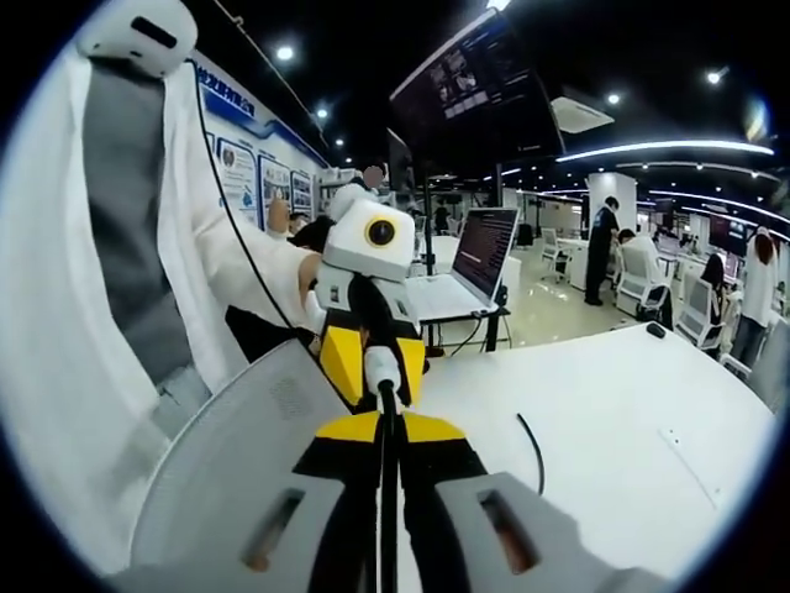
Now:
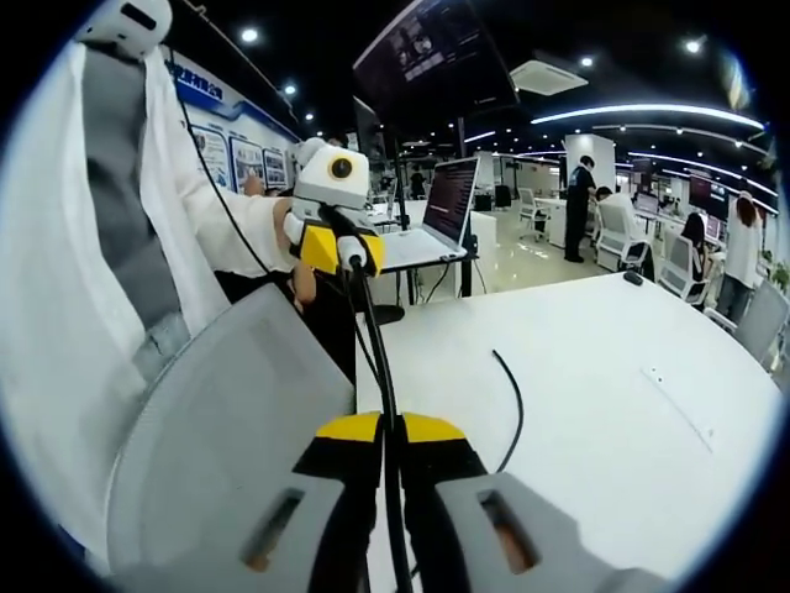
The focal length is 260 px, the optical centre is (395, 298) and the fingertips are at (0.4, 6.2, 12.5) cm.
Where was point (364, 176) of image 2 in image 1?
[408, 243]
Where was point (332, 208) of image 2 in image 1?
[367, 279]
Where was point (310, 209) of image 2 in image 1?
[338, 285]
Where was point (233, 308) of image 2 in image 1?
[254, 366]
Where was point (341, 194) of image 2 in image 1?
[378, 263]
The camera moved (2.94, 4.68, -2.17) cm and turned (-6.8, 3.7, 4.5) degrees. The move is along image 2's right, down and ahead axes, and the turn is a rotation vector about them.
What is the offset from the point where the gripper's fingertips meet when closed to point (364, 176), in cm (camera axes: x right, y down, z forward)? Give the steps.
In image 1: (408, 243)
Lens distortion: too large to triangulate
Estimated depth ~ 25.9 cm
Right of the camera ~ -3.3 cm
Down from the camera ~ -13.3 cm
Offset = (right, down, depth) - fingertips = (-3.3, -13.3, 25.9) - (0.4, 6.2, 12.5) = (-3.7, -19.5, 13.4) cm
Would closing now pinch that exact spot? no
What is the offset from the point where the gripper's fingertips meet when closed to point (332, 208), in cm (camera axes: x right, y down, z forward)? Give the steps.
In image 1: (367, 279)
Lens distortion: too large to triangulate
Estimated depth ~ 26.1 cm
Right of the camera ~ -6.7 cm
Down from the camera ~ -9.6 cm
Offset = (right, down, depth) - fingertips = (-6.7, -9.6, 26.1) - (0.4, 6.2, 12.5) = (-7.1, -15.8, 13.6) cm
Would closing now pinch that exact spot? no
